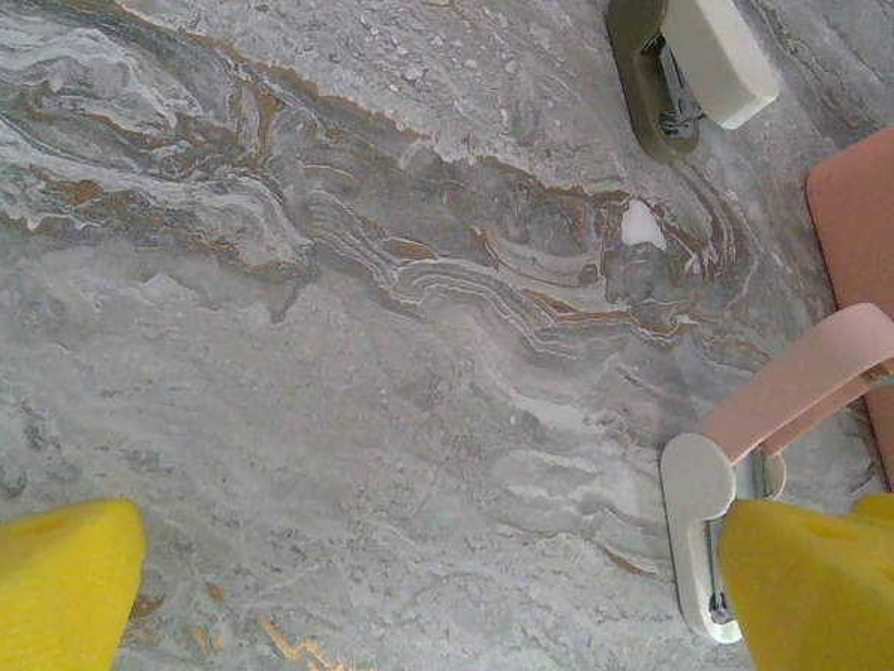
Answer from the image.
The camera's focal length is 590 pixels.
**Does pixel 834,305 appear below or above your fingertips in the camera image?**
Above.

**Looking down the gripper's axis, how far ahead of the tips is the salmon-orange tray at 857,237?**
6.5 inches.

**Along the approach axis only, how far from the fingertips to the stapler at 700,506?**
2.8 inches.

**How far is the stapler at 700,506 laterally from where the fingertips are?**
Right 3.3 inches.

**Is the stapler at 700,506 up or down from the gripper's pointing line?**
Down.

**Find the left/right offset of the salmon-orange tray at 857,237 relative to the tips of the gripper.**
Right 7.0 inches.

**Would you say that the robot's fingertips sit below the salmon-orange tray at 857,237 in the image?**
Yes.

